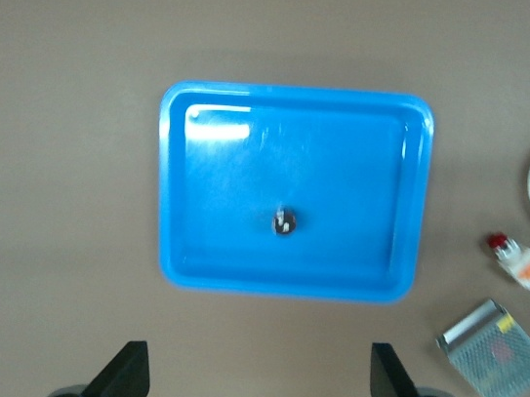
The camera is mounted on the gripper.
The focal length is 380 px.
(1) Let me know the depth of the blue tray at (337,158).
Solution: About 49.3 cm.
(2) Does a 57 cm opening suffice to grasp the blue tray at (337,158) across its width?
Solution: Yes.
